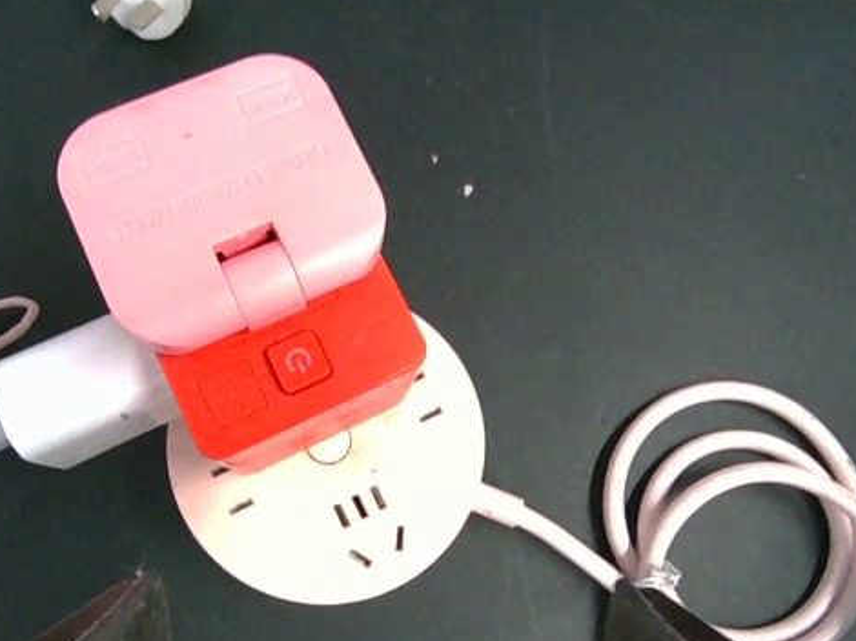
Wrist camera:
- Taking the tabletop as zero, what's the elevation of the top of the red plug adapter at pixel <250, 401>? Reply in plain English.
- The top of the red plug adapter at pixel <250, 401> is 9.2 cm above the tabletop.
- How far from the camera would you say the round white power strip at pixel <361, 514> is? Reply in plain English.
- The camera sees the round white power strip at pixel <361, 514> at a depth of 22.3 cm.
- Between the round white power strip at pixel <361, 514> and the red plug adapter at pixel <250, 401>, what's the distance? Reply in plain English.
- Measured in 3D, the distance from the round white power strip at pixel <361, 514> to the red plug adapter at pixel <250, 401> is 7.2 cm.
